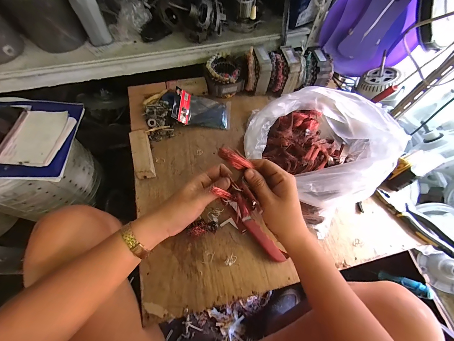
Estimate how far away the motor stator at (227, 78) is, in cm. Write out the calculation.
Edge pixels: (224, 52), (224, 98)
True span ≈ 13.5 cm
Span in pixels = 98 − 52 = 46 px
Focal length ≈ 200 px
Depth = focal length × true span / span in pixels = 200 × 13.5 / 46 = 58.7 cm
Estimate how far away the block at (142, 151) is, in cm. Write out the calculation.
Edge pixels: (136, 130), (146, 178)
True span ≈ 12.2 cm
Span in pixels = √((146 − 136)² + (178 − 130)²) = 49 px
Depth = focal length × true span / span in pixels = 200 × 12.2 / 49 = 49.8 cm
